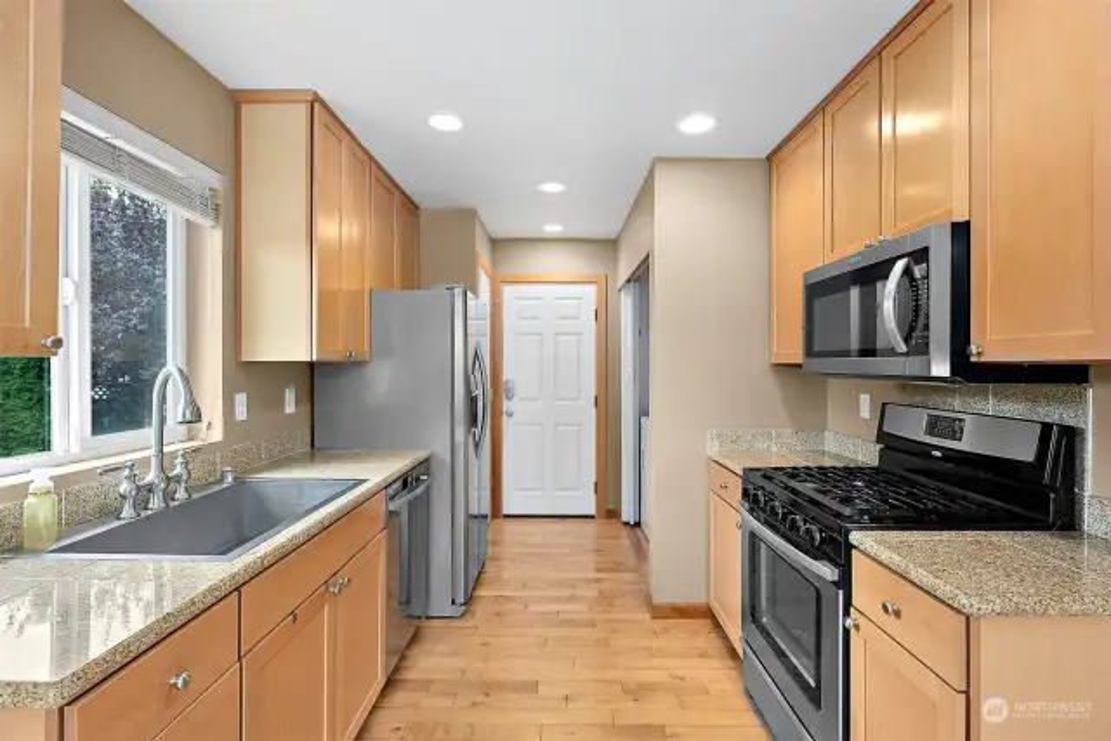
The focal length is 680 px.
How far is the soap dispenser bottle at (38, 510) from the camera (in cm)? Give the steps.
Edge pixels: (40, 468), (40, 550)
Actual size ≈ 19.0 cm
Size in pixels = 550 - 468 = 82 px
Depth = focal length * actual size / size in pixels = 680 * 19.0 / 82 = 157.6 cm
